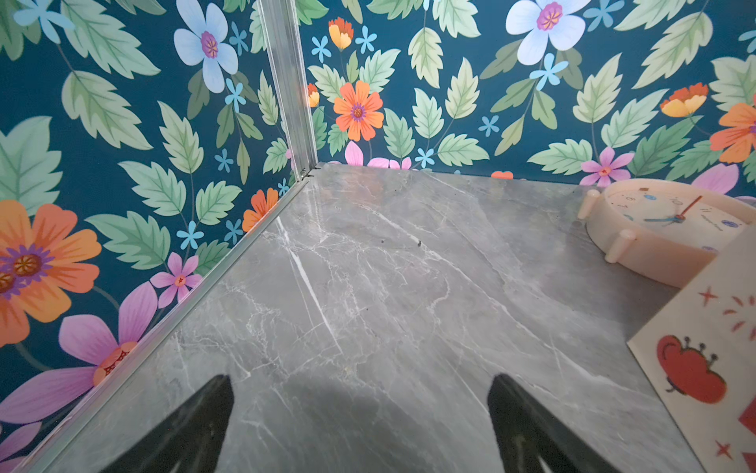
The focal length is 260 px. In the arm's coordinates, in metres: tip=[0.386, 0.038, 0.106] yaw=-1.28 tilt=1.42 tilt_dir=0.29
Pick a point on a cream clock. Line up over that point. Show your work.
Cream clock: at (662, 229)
Where the gripper would land: below the picture
Offset right in the picture ≈ 0.277 m
Offset up in the picture ≈ 0.151 m
Picture right, in the arm's axes = (cos(yaw), sin(yaw)) = (cos(-1.28), sin(-1.28)) = (0.287, -0.958)
Picture up, in the arm's axes = (-sin(yaw), cos(yaw)) = (0.958, 0.287)
Move = offset right × picture right + offset up × picture up = 0.277 × (0.287, -0.958) + 0.151 × (0.958, 0.287) = (0.224, -0.222) m
Target = tip + move = (0.386, 0.038) + (0.224, -0.222) = (0.610, -0.184) m
Length of the move = √(0.224² + (-0.222)²) = 0.315 m
Lined up to begin with (within 0.02 m)? 0.315 ≥ 0.02, so no
